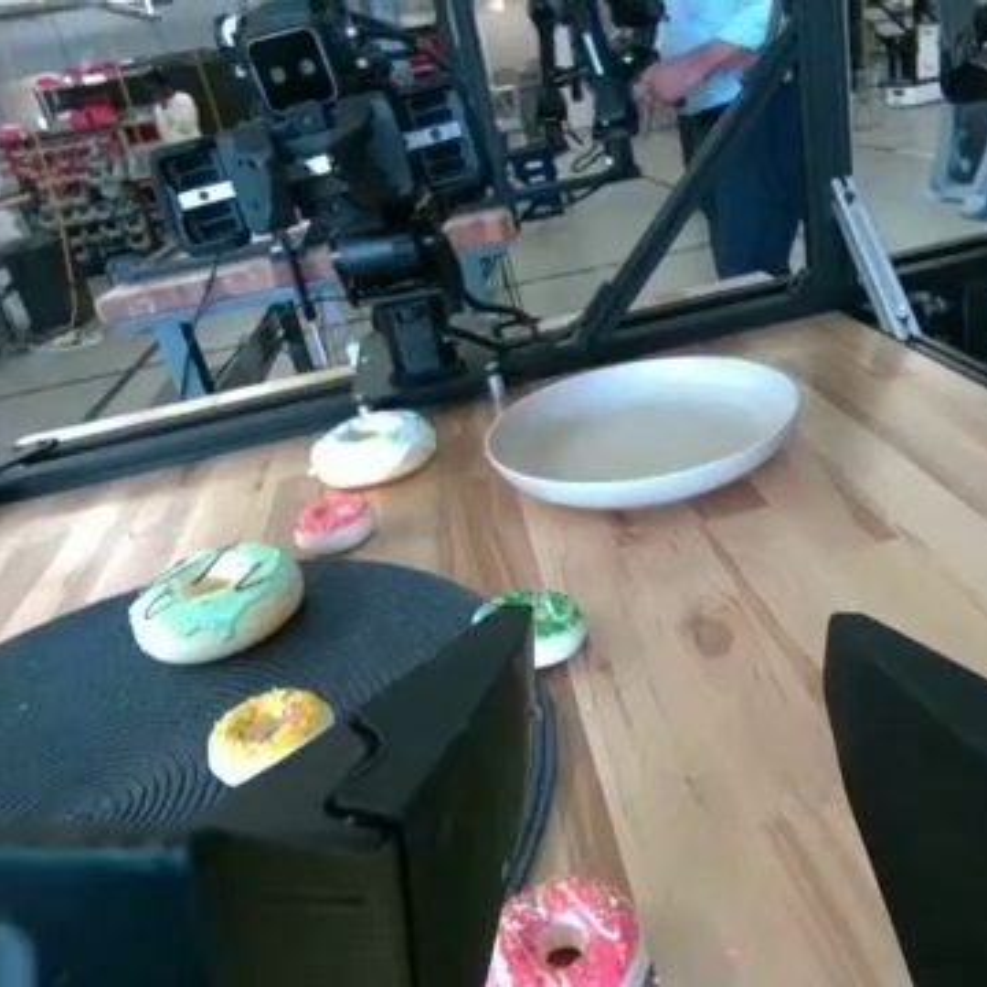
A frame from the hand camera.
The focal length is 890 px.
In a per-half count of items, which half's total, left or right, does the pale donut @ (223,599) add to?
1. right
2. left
2
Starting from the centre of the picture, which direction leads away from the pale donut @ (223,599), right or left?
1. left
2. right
2
